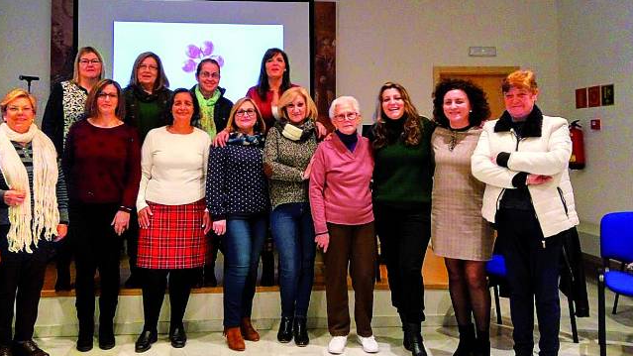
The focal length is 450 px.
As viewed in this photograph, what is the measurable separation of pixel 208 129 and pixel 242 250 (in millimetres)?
828

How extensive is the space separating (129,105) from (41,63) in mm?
2882

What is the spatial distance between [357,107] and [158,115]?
122cm

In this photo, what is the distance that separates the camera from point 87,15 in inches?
187

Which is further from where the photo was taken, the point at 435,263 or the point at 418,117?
the point at 435,263

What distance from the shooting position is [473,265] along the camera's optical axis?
2.34 meters

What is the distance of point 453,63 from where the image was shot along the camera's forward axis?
5.42 m

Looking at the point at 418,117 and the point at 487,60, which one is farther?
the point at 487,60

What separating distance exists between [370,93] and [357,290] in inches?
126

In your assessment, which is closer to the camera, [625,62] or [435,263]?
[435,263]

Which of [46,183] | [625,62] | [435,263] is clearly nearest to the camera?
[46,183]

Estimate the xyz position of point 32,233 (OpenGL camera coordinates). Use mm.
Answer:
(-1462, -285, -2263)

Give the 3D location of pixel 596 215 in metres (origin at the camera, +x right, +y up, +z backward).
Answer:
(2.99, -0.40, -5.02)

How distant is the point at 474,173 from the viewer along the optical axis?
218cm

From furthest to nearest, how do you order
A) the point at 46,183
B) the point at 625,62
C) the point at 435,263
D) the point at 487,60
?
the point at 487,60
the point at 625,62
the point at 435,263
the point at 46,183

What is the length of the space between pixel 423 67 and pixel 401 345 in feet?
11.7

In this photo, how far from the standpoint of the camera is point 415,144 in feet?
7.95

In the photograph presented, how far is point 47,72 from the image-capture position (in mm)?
4770

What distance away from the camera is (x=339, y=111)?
2503 millimetres

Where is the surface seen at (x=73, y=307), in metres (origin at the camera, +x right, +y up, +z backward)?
(-1.53, -0.82, -2.79)

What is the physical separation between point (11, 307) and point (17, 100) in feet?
3.53

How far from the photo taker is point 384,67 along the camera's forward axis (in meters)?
5.33

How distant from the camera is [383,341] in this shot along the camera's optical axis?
282 centimetres
